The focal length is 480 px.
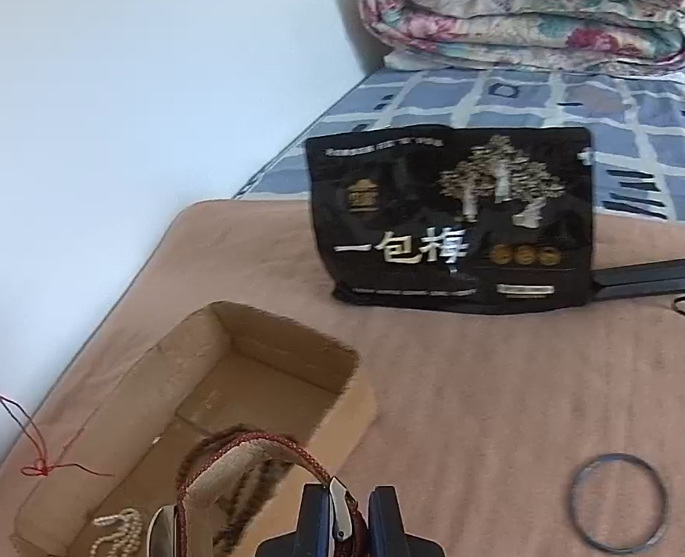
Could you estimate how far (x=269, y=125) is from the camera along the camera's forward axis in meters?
0.82

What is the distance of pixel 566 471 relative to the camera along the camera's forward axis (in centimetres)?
27.3

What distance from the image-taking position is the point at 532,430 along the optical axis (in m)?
0.30

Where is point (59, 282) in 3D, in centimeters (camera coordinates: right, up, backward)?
(-32.6, 0.9, -49.2)

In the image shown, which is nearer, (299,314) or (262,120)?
(299,314)

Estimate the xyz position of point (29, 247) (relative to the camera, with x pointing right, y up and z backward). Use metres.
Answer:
(-0.344, 0.050, -0.454)

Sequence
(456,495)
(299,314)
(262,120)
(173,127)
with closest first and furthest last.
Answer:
1. (456,495)
2. (299,314)
3. (173,127)
4. (262,120)

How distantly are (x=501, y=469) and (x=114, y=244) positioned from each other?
51.0 centimetres

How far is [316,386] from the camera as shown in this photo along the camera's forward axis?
1.227ft

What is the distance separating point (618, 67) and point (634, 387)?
2.774ft

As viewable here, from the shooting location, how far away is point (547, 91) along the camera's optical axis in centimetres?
80.8

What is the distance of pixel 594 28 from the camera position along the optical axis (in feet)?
2.67

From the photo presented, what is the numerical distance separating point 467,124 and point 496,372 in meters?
0.51

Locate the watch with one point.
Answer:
(181,552)

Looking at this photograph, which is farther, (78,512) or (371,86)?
(371,86)

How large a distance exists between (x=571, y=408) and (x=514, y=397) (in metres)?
0.04

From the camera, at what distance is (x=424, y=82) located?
0.95 m

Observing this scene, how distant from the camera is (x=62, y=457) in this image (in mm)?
306
